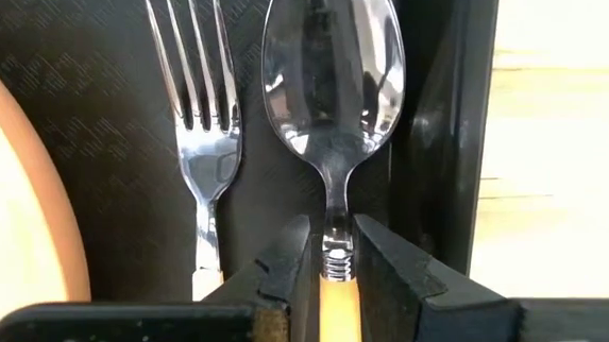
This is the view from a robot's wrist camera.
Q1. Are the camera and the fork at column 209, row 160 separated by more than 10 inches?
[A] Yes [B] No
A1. [B] No

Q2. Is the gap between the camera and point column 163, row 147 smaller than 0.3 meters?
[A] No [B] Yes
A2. [B] Yes

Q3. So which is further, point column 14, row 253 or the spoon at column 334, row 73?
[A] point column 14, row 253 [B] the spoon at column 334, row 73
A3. [A] point column 14, row 253

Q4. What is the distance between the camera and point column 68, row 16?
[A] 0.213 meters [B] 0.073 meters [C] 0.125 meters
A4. [C] 0.125 meters

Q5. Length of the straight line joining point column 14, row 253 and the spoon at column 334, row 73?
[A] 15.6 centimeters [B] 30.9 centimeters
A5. [A] 15.6 centimeters

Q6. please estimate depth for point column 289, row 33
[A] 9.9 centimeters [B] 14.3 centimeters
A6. [A] 9.9 centimeters

